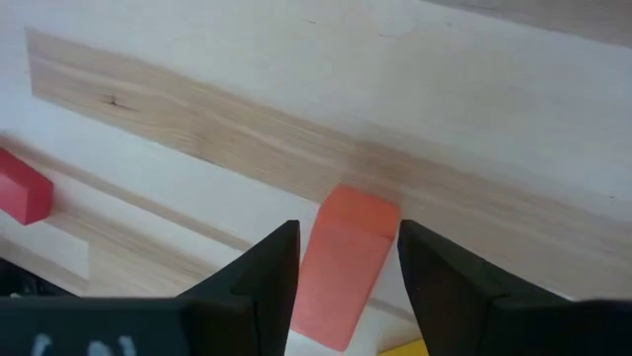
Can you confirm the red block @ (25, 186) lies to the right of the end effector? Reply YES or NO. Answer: NO
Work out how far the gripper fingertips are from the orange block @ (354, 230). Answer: approximately 0.2 inches
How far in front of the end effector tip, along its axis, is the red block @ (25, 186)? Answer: approximately 2.9 inches
